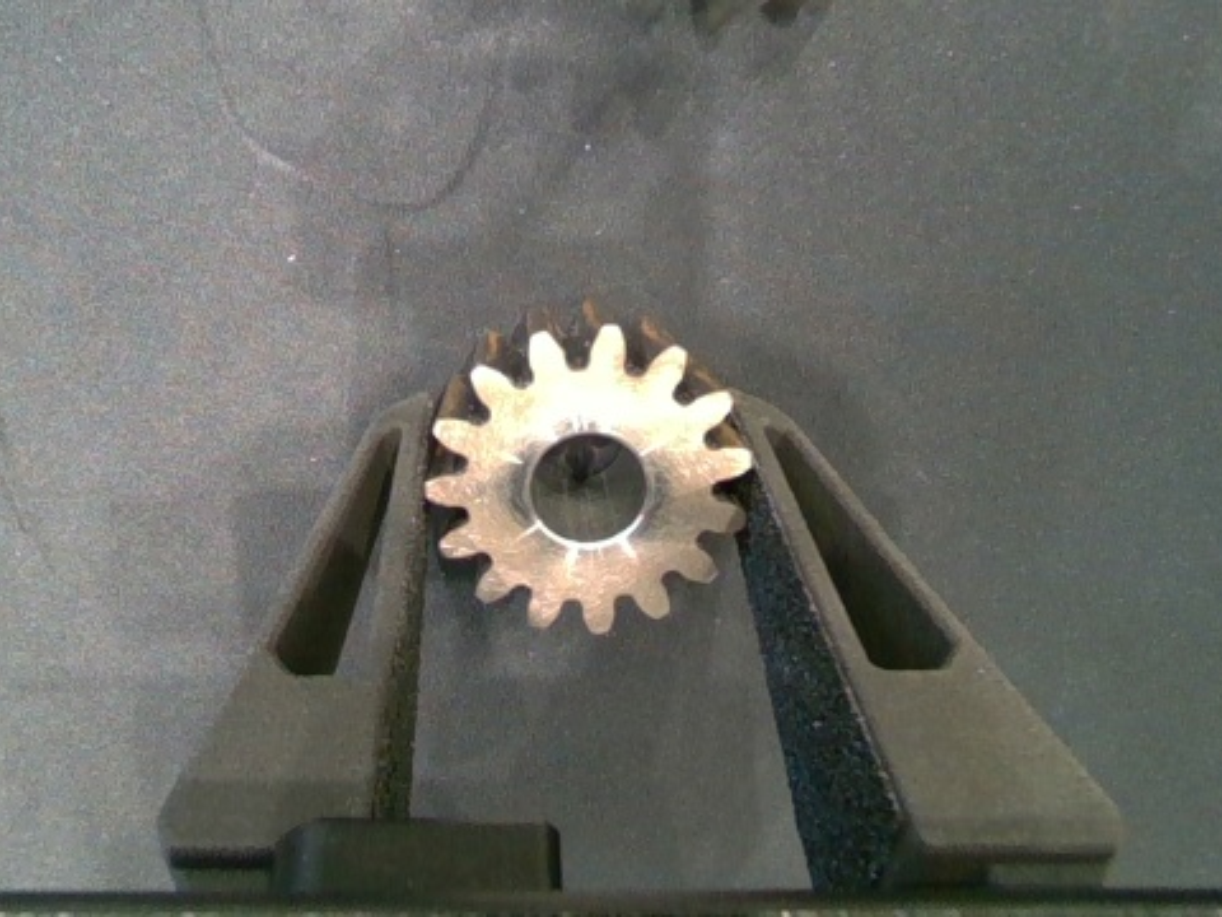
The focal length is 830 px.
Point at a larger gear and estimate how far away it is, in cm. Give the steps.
Pixel: (591, 424)
Edge pixels: (572, 599), (607, 323)
Apparent size = √((607 - 572)² + (599 - 323)²) = 278 px
Physical size ≈ 3.6 cm
Distance from the camera = focal length × physical size / apparent size = 830 × 3.6 / 278 = 10.7 cm
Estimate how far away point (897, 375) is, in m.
0.123
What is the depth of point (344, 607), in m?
0.091
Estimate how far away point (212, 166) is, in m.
0.117
